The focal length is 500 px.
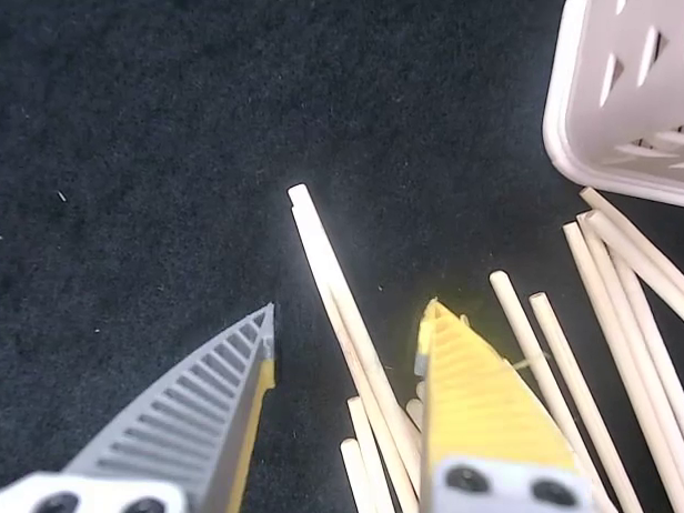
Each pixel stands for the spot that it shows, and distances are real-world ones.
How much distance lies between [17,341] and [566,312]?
178mm

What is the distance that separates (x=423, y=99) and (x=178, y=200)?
0.088 metres

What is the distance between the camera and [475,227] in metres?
0.168

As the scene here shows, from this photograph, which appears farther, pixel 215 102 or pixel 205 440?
pixel 215 102

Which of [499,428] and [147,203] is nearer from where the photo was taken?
[499,428]

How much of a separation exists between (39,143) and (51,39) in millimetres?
35

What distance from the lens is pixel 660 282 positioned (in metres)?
0.161

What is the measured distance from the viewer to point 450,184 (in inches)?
6.62

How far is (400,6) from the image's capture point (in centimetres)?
16.9

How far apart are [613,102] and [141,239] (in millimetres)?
145

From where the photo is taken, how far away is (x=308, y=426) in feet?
0.537

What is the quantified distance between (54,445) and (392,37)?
172 millimetres

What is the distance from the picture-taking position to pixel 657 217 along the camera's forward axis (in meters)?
0.172

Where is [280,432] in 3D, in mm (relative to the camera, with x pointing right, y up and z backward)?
(-20, -57, -163)

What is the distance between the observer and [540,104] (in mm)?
170

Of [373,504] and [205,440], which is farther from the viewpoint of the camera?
[373,504]

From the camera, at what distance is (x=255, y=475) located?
0.533 feet

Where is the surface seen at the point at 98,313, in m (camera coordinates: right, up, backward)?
(-0.078, -0.018, -0.161)

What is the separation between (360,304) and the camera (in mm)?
166

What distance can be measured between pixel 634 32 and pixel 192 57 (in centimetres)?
12.9

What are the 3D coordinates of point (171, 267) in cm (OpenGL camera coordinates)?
(-5.5, -0.3, -16.3)
